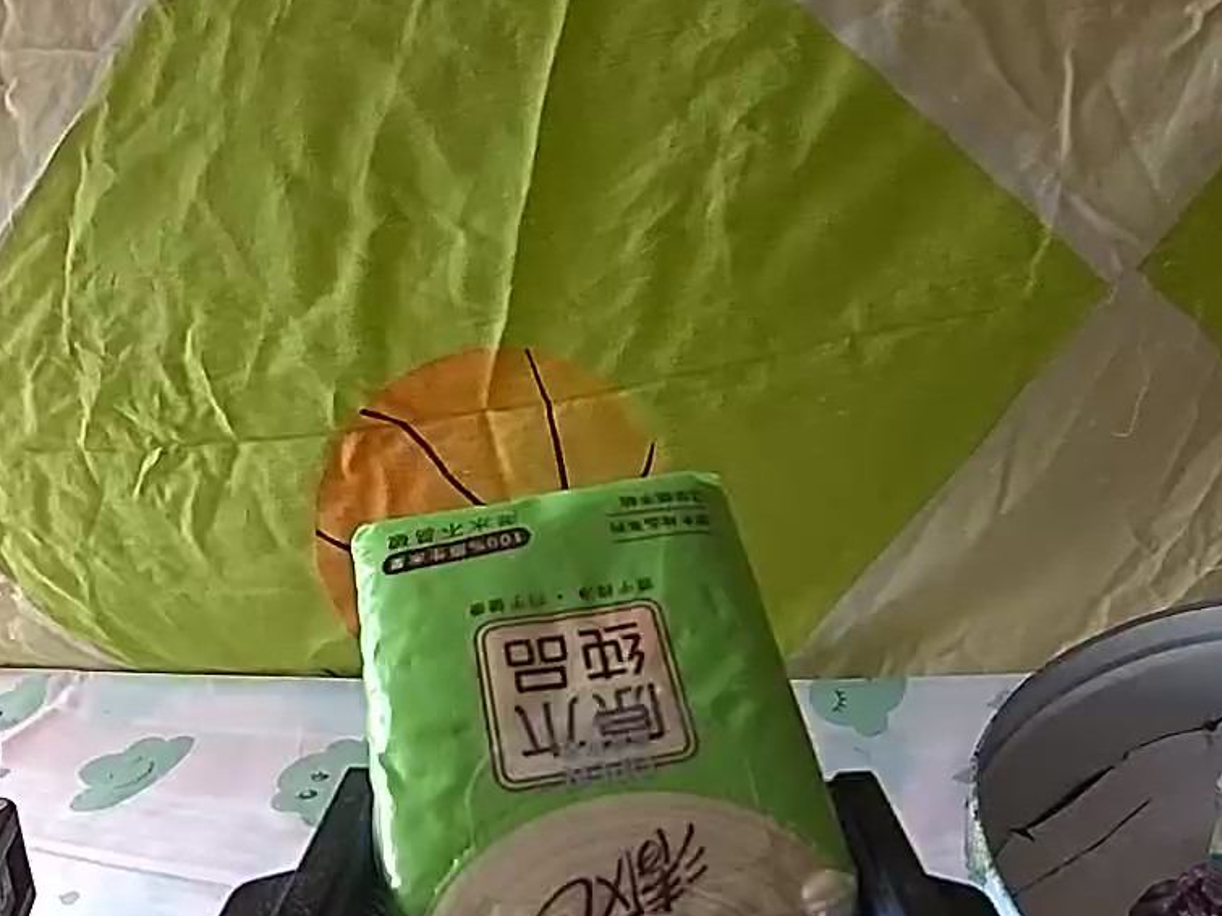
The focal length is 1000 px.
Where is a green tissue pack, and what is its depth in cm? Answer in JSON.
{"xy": [606, 821], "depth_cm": 9.8}
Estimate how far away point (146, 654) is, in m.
0.45
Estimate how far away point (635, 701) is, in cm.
10.7
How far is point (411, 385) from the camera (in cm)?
36.8
